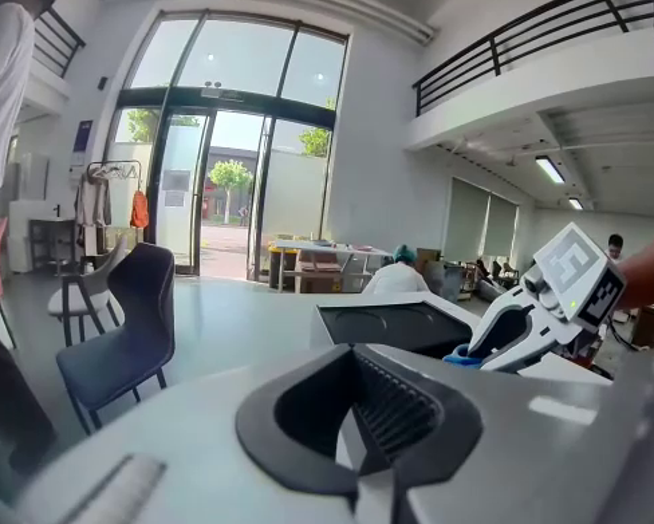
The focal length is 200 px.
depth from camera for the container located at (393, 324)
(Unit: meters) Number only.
0.316
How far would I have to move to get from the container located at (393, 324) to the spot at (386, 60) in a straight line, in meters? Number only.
4.374
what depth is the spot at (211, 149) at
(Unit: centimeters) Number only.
252.4
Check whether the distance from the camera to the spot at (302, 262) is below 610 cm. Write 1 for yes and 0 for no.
1
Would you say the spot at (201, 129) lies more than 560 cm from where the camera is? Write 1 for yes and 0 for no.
0
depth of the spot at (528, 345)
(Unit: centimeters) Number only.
14.6
